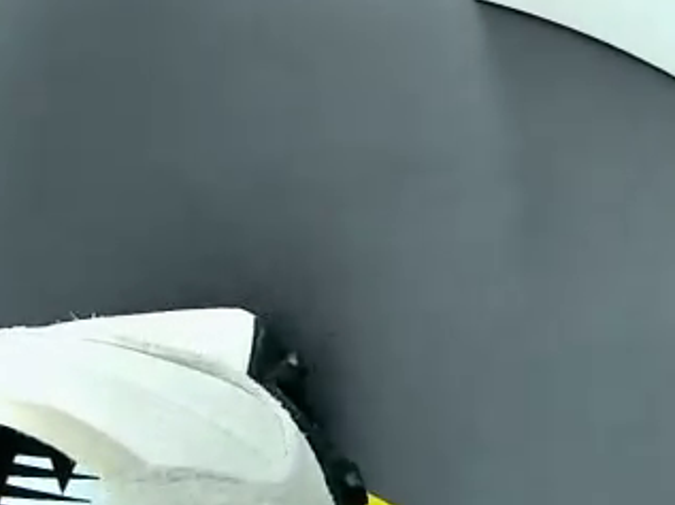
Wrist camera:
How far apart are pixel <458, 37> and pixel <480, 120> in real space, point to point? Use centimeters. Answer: 4.1
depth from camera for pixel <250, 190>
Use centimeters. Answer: 14.6
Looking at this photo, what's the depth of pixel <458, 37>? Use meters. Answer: 0.172
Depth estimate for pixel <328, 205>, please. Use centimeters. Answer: 15.0
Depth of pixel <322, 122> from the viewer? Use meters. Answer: 0.154
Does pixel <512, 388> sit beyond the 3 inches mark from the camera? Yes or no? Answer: Yes
